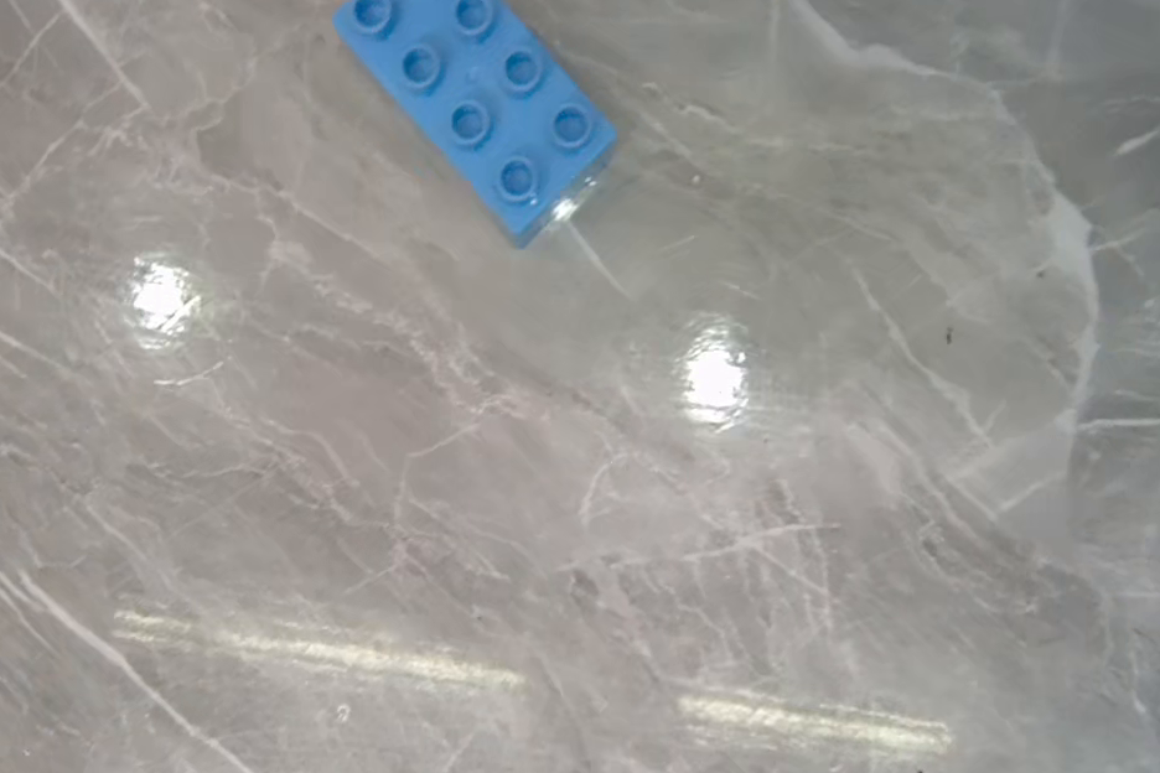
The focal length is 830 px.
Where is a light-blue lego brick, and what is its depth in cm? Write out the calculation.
Location: (464, 65)
Opposite edges: (422, 129), (533, 34)
Span in the image = √((533 − 422)² + (129 − 34)²) = 146 px
True span ≈ 3.2 cm
Distance from the camera = focal length × true span / span in the image = 830 × 3.2 / 146 = 18.2 cm
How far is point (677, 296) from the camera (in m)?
0.206
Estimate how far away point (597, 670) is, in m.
0.206
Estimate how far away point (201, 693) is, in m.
0.210
